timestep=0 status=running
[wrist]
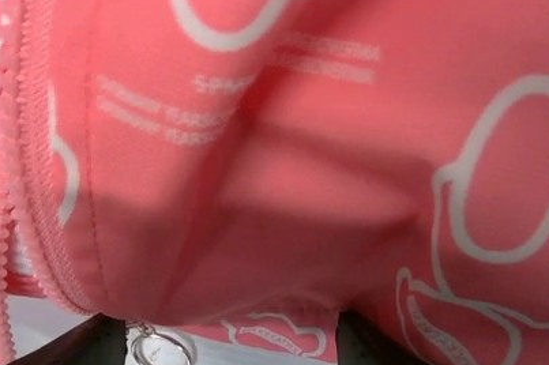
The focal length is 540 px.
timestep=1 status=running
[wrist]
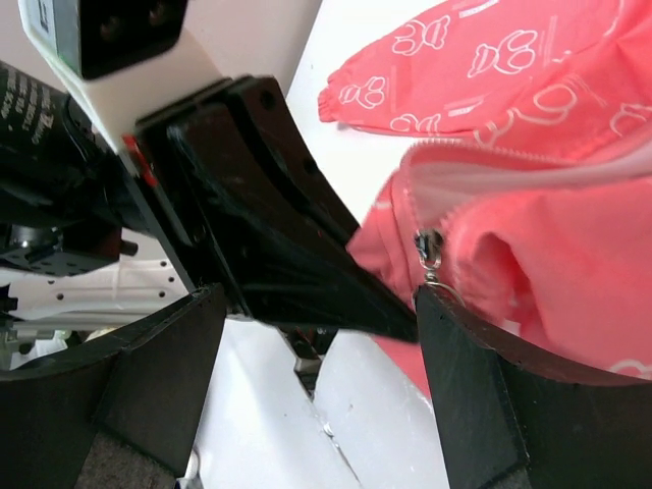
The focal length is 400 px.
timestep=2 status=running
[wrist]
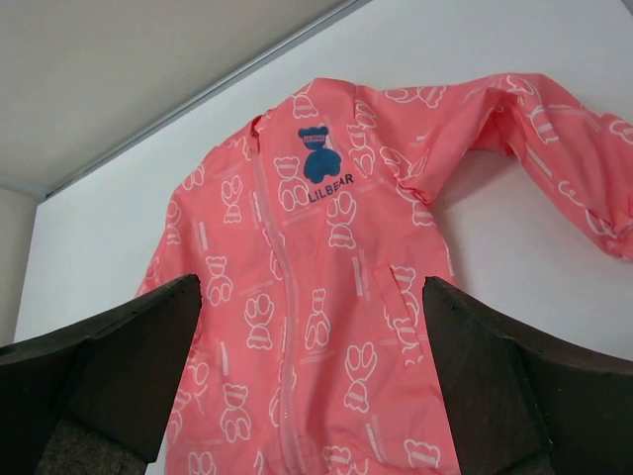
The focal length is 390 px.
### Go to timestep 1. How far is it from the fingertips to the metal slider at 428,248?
~0.043 metres

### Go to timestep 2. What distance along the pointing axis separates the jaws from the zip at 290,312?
~0.140 metres

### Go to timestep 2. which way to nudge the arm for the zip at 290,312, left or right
left

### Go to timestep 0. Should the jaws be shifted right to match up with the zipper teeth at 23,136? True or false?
false

